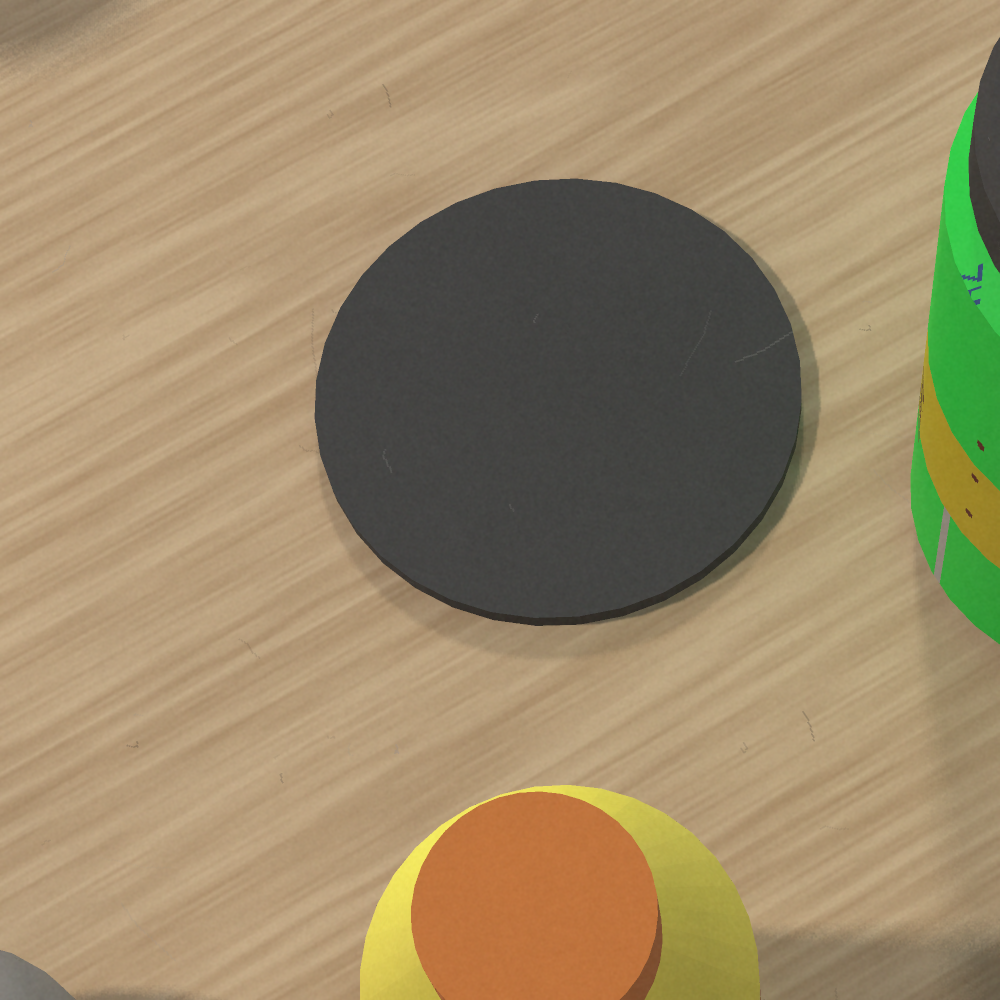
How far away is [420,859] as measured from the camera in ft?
1.100

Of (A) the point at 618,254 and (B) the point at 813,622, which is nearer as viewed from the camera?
(B) the point at 813,622

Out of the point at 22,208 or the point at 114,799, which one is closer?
the point at 114,799

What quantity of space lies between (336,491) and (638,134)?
9.4 cm

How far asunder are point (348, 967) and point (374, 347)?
0.116m

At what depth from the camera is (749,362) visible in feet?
1.483

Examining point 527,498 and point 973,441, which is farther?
point 527,498

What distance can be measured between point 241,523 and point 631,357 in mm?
78

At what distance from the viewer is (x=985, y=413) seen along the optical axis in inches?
14.13

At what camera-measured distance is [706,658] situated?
43.4cm

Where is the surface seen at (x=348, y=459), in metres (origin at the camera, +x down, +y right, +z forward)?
(-0.007, -0.028, 0.452)

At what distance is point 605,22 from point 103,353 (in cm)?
11.8

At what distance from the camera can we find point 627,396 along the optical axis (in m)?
0.452

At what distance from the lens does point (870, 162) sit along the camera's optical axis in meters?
0.471

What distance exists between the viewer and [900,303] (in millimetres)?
458

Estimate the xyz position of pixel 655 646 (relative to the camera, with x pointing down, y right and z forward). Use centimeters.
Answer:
(2.6, 2.7, 43.6)

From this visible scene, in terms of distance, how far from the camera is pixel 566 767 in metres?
0.429
